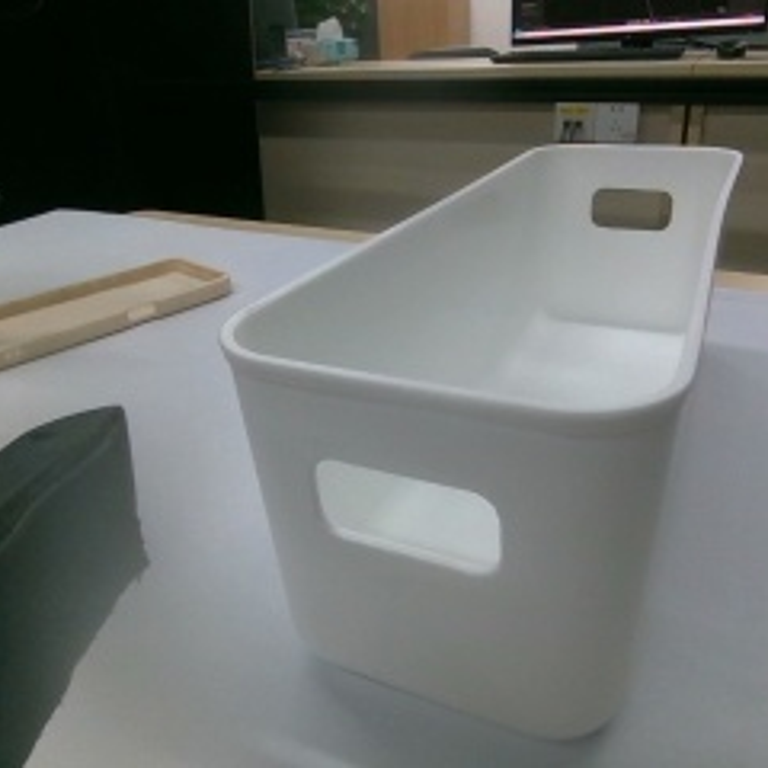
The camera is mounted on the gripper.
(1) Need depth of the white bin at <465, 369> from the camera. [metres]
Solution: It's roughly 0.300 metres from the lens.
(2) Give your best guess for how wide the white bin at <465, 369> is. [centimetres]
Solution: About 8.7 centimetres across.
